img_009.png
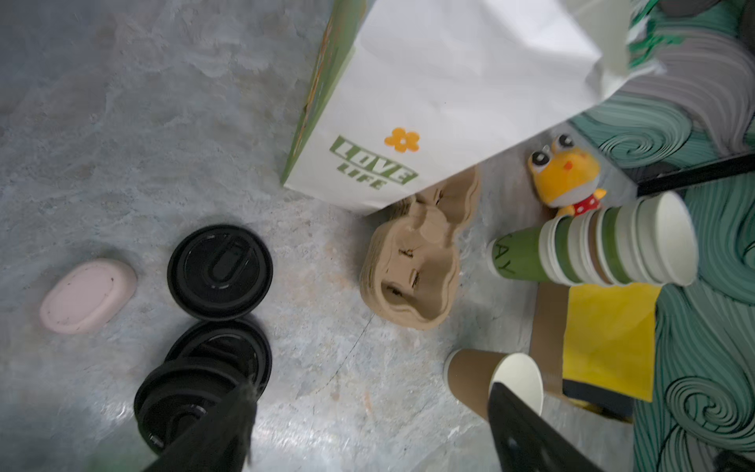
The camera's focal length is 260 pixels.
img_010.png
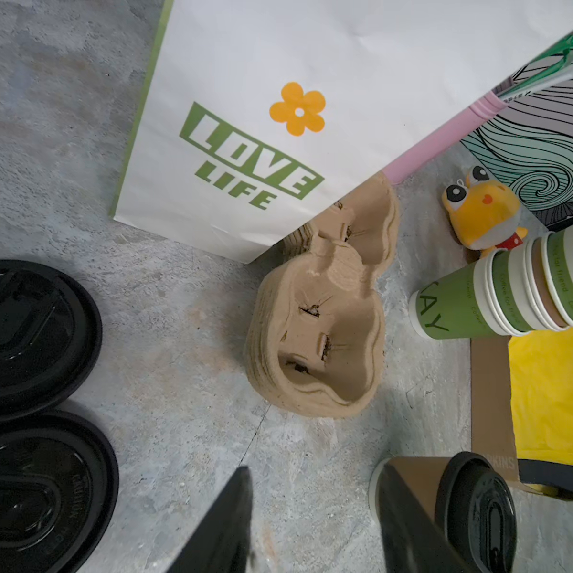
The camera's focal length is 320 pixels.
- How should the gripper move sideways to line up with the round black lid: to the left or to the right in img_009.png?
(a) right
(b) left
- (b)
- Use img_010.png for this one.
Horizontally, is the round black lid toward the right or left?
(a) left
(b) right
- (b)
